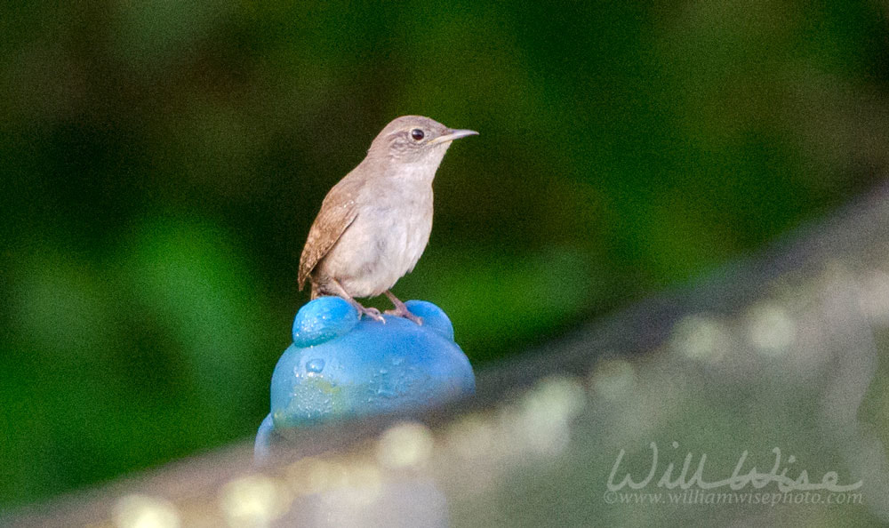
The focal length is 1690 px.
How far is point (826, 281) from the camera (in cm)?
33.4
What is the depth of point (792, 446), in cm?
33.7
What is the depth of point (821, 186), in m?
0.68
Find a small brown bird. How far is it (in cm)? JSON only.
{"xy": [379, 217], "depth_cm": 51.5}
